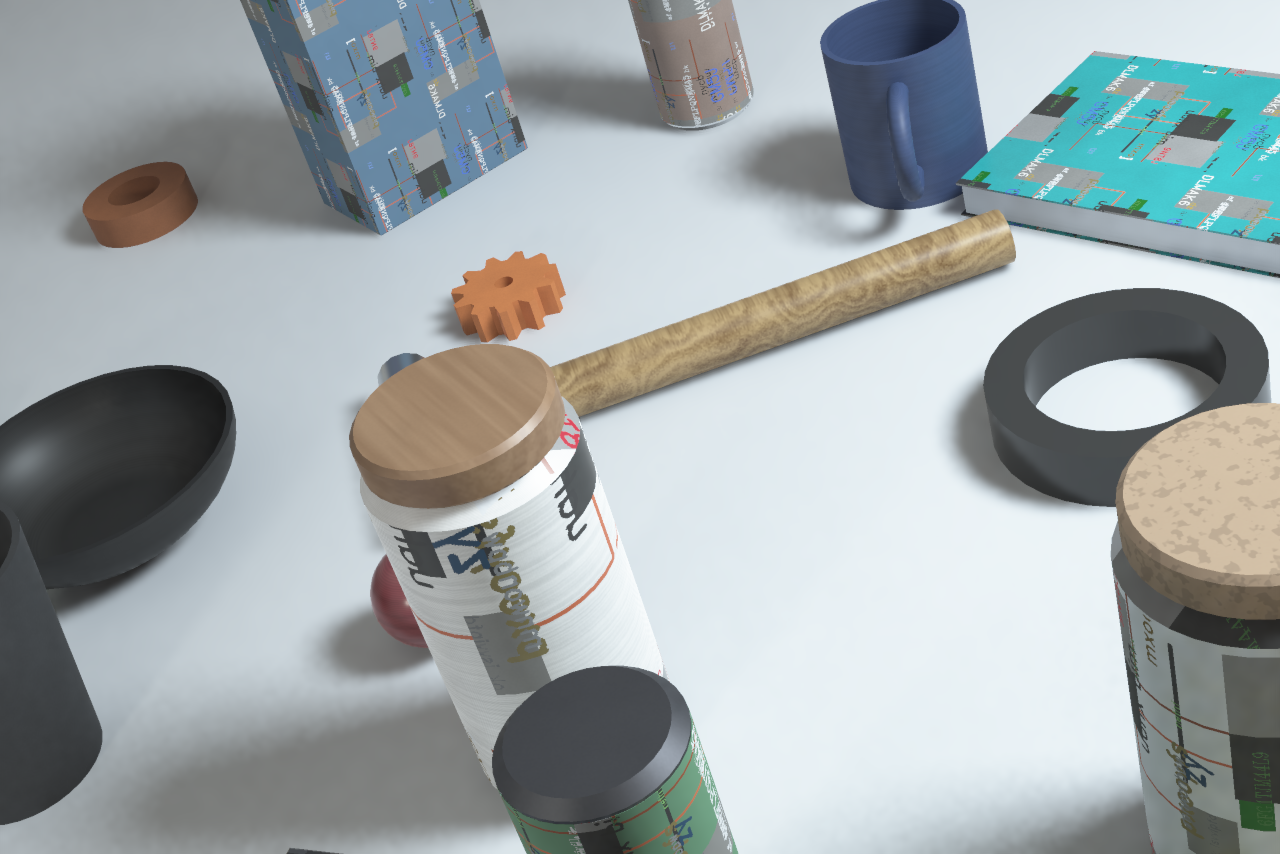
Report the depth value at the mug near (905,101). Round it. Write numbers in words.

eighty-three centimetres

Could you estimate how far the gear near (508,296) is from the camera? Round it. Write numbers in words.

eighty-eight centimetres

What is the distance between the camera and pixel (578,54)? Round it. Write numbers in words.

one hundred eleven centimetres

